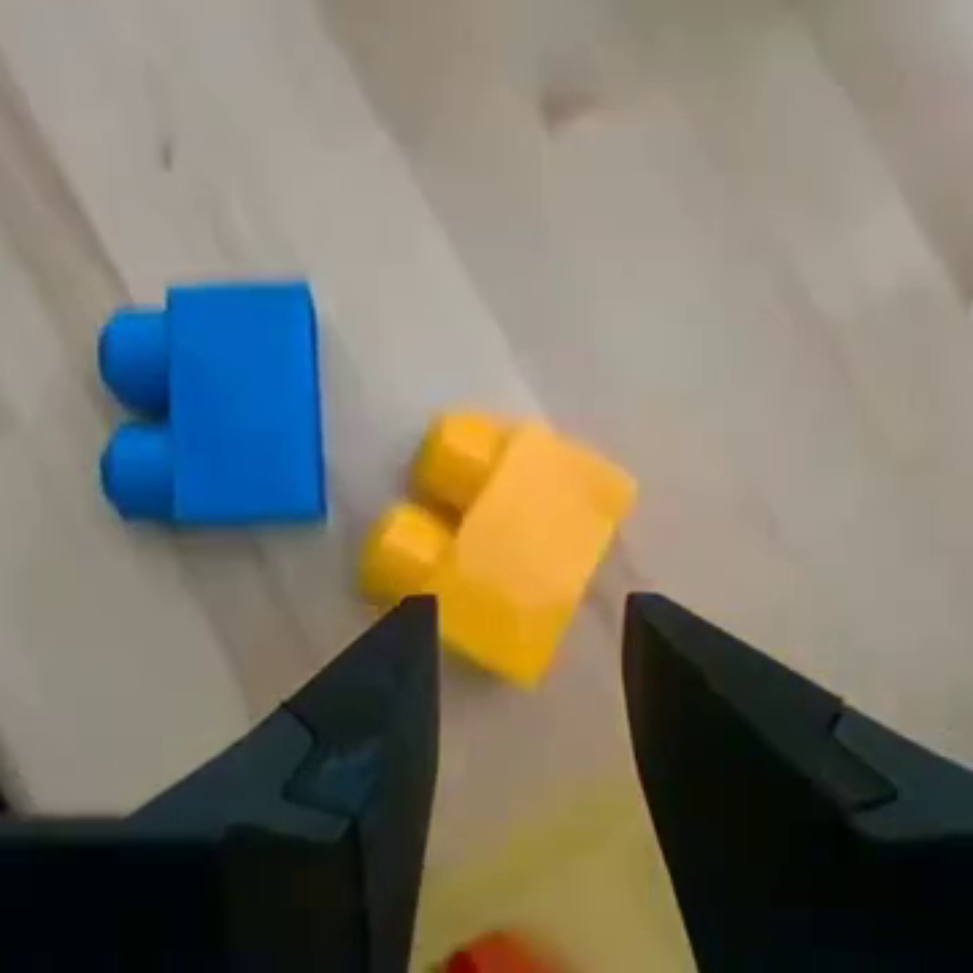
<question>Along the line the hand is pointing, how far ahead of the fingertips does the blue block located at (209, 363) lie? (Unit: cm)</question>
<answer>13.2 cm</answer>
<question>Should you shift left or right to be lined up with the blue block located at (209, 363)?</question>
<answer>left</answer>
